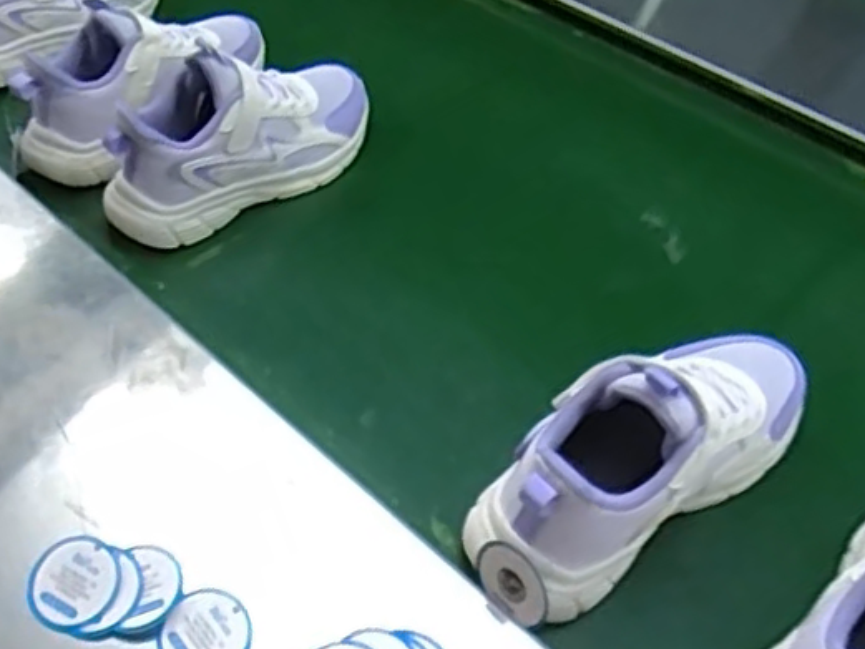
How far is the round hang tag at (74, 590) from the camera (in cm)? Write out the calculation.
Edges: (76, 535), (76, 633)
Real size ≈ 5.2 cm
Apparent size = 633 - 535 = 98 px
Focal length ≈ 940 px
Distance from the camera = focal length · real size / apparent size = 940 · 5.2 / 98 = 49.9 cm
